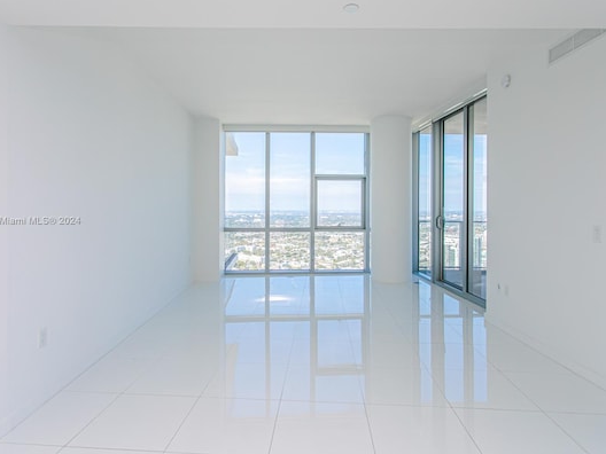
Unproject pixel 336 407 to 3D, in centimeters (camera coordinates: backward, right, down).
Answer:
(-235, 21, 114)

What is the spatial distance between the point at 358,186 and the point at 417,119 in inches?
64.5

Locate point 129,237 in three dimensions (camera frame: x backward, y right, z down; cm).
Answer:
(-366, -172, 11)

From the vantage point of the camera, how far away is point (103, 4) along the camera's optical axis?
186 cm

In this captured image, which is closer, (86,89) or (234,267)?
(86,89)

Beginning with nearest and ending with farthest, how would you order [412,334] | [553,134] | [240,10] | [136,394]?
[240,10]
[136,394]
[553,134]
[412,334]

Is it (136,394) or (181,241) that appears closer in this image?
(136,394)

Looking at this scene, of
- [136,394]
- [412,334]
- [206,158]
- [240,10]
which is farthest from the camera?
[206,158]

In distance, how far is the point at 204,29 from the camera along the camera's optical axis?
2920 millimetres

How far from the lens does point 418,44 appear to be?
10.6 ft

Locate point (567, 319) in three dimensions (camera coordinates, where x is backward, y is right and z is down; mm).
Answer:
(-2967, 2096, 732)

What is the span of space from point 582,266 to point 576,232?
0.86 ft

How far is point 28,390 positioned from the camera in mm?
2251

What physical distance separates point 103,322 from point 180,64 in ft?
8.66

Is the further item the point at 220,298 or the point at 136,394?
the point at 220,298

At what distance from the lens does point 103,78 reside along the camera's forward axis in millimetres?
3126

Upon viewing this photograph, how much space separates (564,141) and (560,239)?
0.79 metres

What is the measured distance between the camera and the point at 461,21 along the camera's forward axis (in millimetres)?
2060

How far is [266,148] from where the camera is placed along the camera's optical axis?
7.13 m

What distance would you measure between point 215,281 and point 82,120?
13.1ft

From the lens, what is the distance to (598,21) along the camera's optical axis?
2.04m

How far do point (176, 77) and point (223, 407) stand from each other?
11.7ft

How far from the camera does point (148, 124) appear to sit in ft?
13.6
